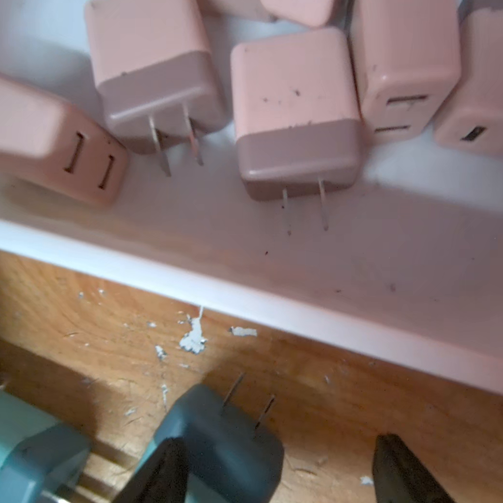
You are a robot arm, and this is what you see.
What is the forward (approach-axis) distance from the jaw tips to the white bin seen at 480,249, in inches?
2.1 inches
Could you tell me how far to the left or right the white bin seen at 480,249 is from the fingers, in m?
0.077 meters right
